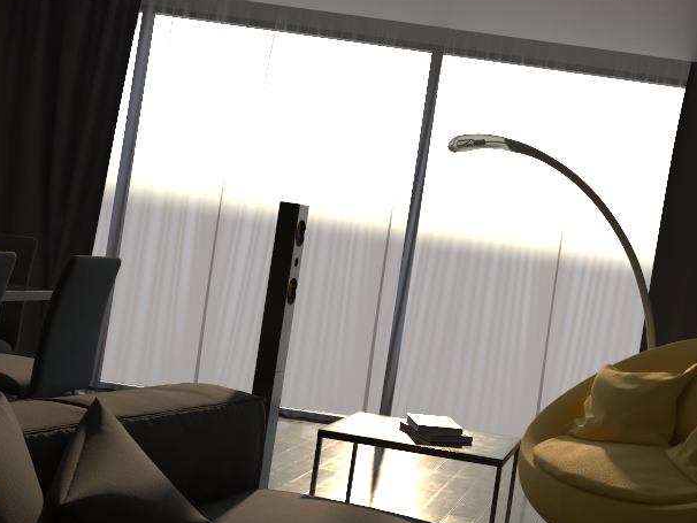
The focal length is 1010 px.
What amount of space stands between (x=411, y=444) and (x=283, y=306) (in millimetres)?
681

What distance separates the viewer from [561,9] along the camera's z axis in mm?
5071

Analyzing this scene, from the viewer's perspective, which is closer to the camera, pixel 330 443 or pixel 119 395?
pixel 119 395

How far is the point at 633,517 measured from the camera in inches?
145

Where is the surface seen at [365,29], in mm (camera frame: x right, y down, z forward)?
(111, -1497, 6597)

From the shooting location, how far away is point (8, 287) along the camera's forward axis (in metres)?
4.69

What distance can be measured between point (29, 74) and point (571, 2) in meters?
3.56

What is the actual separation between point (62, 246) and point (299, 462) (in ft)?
7.63

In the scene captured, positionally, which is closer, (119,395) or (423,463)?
(119,395)

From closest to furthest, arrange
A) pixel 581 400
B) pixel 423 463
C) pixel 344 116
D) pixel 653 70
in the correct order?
1. pixel 581 400
2. pixel 423 463
3. pixel 653 70
4. pixel 344 116

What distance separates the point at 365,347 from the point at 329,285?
0.46 meters

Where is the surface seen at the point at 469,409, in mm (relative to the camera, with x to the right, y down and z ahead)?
(760, 940, 6387)

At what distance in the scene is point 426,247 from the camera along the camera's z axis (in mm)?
6485

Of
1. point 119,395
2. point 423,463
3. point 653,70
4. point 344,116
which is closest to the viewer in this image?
point 119,395

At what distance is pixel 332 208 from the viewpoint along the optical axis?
662 cm

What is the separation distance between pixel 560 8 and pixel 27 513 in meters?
3.87

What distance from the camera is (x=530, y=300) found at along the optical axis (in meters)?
6.37

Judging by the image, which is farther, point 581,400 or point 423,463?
point 423,463

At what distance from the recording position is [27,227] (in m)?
6.80

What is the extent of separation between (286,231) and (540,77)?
332 centimetres

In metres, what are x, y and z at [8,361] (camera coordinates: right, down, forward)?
(-1.34, 0.40, 4.42)

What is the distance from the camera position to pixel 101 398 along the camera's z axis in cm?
277

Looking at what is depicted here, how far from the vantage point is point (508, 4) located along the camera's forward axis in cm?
516
